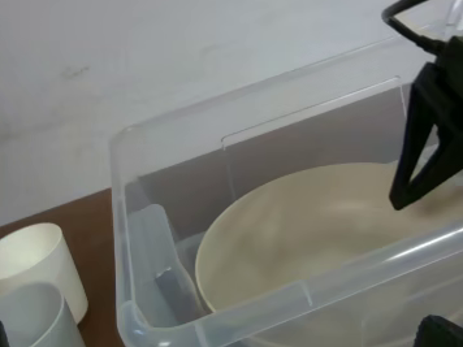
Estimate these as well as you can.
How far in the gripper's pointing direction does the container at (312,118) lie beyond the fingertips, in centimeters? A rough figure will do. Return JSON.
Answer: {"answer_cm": 34}
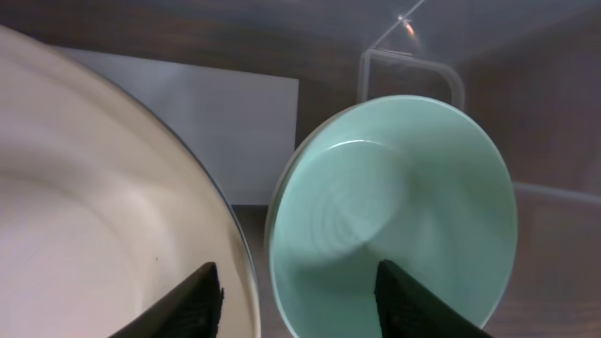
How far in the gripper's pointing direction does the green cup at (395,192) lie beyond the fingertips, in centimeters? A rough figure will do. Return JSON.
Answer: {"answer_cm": 9}
